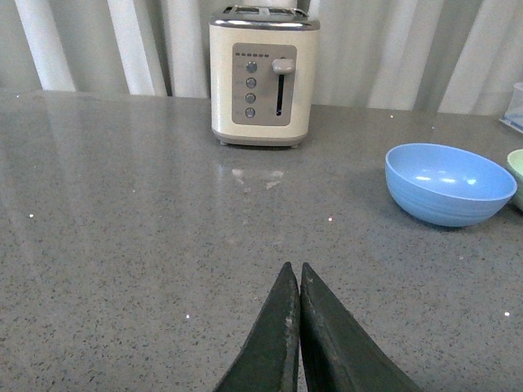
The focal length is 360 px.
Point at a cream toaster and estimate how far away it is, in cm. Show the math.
Position in the image: (262, 46)
Edges: (211, 73), (314, 78)
Size in pixels = √((314 − 211)² + (78 − 73)²) = 103 px
Actual size ≈ 14.2 cm
Depth = focal length × actual size / size in pixels = 360 × 14.2 / 103 = 49.6 cm
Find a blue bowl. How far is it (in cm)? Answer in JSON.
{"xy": [447, 186], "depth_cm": 44.2}
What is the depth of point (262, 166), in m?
0.510
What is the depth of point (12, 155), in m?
0.505
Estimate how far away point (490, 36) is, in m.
0.671
